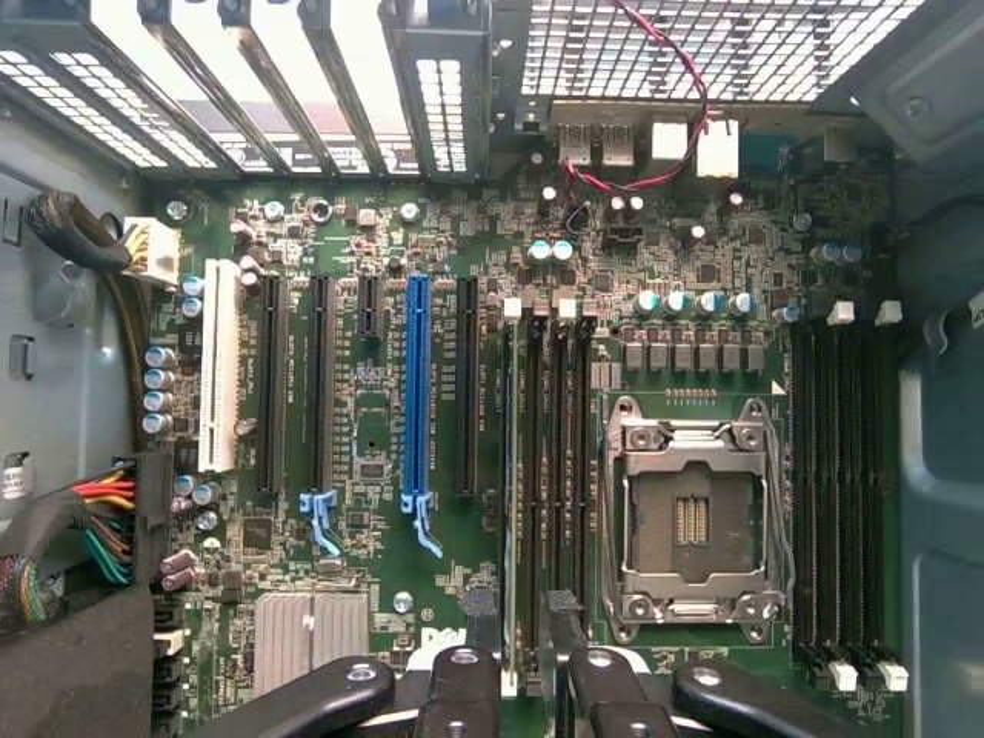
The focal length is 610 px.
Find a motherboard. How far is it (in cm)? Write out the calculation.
Location: (442, 398)
Edge pixels: (174, 449), (828, 446)
Apparent span = √((828 − 174)² + (449 − 446)²) = 654 px
Real span ≈ 27.7 cm
Depth = focal length × real span ÷ apparent span = 610 × 27.7 ÷ 654 = 25.8 cm
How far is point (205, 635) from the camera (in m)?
0.253
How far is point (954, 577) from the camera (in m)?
0.232
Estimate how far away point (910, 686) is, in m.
0.252
